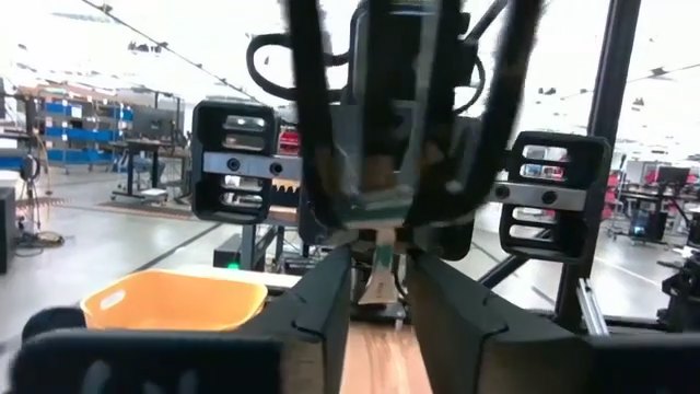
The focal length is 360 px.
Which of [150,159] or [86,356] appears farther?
[150,159]

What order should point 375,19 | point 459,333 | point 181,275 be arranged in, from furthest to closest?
point 181,275
point 375,19
point 459,333

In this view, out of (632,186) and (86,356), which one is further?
(632,186)

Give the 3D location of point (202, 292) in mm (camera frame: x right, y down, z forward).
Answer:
(-232, 144, 547)

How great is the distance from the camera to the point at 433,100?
102 millimetres

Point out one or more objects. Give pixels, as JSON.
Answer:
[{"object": "pale strip", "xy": [380, 275]}]

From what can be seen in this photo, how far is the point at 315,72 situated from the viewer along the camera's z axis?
81 millimetres

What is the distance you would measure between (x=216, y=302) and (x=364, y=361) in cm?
24.3

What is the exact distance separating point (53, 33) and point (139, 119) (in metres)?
1.463

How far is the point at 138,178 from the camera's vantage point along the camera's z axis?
5.527 m

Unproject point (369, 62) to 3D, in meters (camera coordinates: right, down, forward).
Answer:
(0.005, -0.040, 0.105)

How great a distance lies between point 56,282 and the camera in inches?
102.88

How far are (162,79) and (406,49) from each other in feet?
19.937

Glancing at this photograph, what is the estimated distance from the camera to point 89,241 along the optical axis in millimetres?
3579

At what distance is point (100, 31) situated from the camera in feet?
15.950

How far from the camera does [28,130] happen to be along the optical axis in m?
4.177

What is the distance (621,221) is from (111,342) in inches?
261.29

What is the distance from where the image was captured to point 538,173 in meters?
0.156
